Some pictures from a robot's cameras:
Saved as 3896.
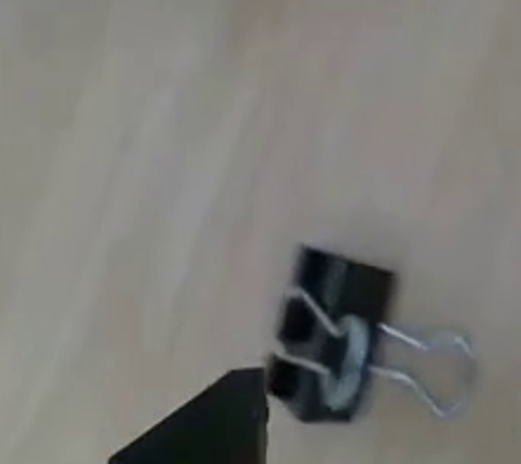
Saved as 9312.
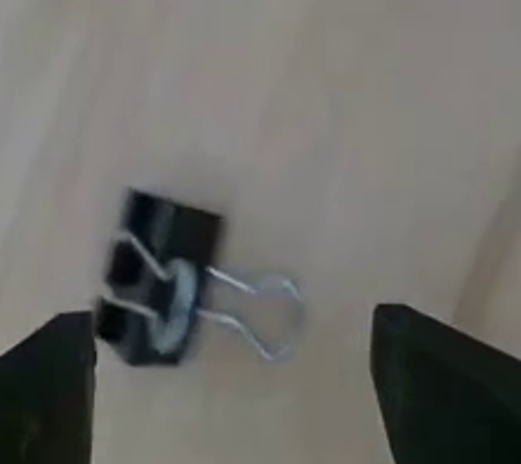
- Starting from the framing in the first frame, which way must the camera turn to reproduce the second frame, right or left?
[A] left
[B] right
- [B] right
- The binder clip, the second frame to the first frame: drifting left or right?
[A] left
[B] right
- [B] right
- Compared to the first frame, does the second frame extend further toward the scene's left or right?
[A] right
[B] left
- [A] right
